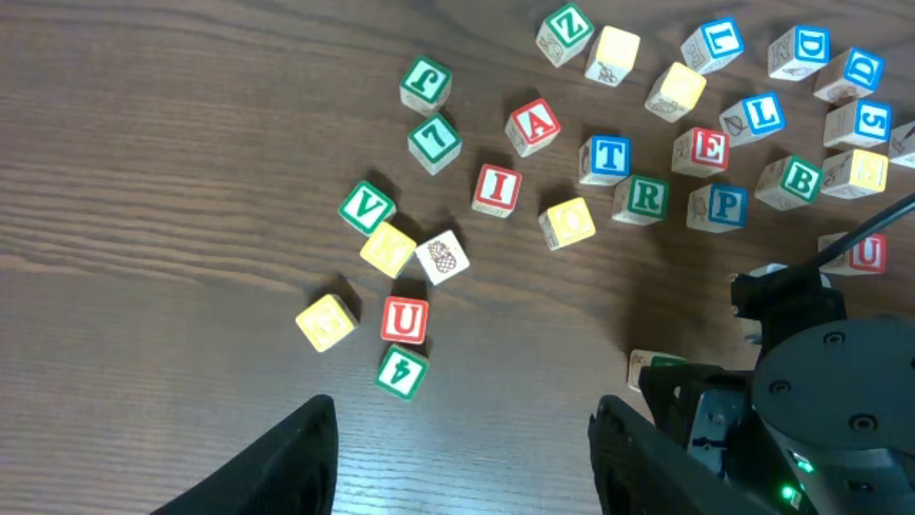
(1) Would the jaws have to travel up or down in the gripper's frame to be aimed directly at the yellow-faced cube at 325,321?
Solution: down
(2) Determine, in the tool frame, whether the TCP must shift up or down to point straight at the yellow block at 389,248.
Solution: down
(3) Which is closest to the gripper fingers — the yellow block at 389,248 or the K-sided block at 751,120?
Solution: yellow block
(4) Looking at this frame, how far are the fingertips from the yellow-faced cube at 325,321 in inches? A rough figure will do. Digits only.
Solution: 10
